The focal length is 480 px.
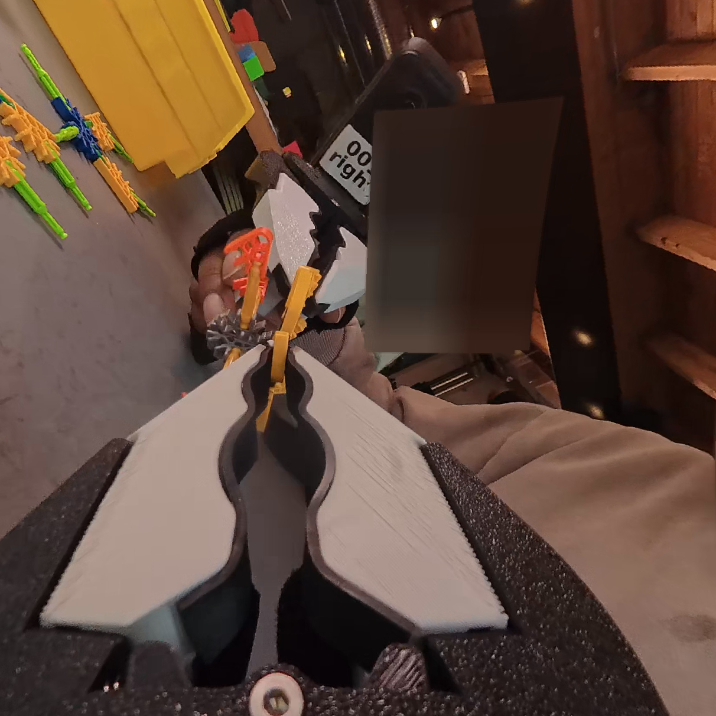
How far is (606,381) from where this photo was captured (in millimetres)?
5282

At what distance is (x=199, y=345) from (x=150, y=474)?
23.7 cm

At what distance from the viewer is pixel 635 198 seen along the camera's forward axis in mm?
4413

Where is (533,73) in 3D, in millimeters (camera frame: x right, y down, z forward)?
(1178, -1989, 3876)

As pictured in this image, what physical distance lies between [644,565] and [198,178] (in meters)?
0.608

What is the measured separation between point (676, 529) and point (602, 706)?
0.340 metres

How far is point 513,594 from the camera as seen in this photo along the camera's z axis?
0.070m

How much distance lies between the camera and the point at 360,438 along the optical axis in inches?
3.88

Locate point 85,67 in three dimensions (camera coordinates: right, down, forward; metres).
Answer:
(-0.206, -0.213, 0.346)

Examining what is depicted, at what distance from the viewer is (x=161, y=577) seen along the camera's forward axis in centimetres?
6.3

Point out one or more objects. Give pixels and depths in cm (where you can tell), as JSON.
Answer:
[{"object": "thin yellow rod", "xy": [273, 387]}, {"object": "grey connector", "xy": [236, 333], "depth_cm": 15.2}]

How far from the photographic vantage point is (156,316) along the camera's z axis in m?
0.286

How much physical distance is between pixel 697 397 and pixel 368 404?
594.7 cm

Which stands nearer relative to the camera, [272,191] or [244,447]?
[244,447]

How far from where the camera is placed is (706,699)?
0.804 ft

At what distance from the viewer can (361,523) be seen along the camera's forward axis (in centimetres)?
7.8
